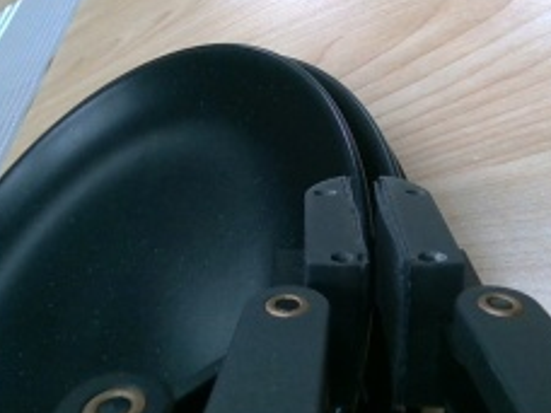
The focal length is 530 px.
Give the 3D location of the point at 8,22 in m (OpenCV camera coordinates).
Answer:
(-0.288, -0.200, 0.588)

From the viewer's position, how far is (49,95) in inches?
15.87

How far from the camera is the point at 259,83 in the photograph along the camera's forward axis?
173 millimetres

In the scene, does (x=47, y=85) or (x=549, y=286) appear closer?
(x=549, y=286)

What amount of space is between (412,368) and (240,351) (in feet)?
0.096

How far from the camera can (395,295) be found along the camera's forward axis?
79mm

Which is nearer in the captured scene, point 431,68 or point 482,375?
point 482,375

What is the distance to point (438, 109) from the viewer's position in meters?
0.177

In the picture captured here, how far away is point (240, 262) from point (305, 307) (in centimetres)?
9.8

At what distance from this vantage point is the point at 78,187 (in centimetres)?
23.4

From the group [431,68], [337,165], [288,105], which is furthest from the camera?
[431,68]

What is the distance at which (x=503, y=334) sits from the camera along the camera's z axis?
6.4cm

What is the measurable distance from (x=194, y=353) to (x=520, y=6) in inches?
6.34

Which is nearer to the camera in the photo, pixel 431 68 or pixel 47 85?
pixel 431 68

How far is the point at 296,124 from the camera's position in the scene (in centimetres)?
16.0

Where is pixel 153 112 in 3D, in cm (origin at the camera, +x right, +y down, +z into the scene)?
(-4.8, -3.8, 21.2)

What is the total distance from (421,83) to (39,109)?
1.024 feet

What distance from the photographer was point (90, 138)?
230 mm

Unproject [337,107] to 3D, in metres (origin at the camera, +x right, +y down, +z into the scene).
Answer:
(0.016, -0.025, 0.133)

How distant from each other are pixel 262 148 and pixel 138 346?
7.9 centimetres

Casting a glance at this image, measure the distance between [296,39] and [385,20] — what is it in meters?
0.048

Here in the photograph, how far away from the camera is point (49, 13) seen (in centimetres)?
51.6

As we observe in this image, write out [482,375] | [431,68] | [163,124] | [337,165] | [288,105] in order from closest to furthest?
[482,375] → [337,165] → [288,105] → [431,68] → [163,124]
